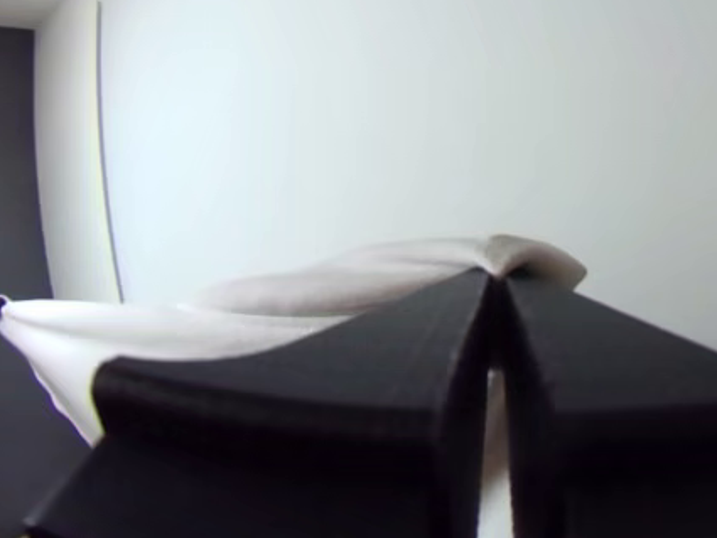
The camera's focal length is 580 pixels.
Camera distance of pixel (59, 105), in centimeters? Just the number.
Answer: 138.6
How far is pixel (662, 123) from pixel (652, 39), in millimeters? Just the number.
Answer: 85
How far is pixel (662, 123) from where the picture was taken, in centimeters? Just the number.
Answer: 49.0
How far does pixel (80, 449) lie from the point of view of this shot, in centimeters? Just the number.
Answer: 166.0
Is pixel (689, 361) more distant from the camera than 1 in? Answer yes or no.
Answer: yes
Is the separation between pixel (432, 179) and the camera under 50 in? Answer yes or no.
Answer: yes
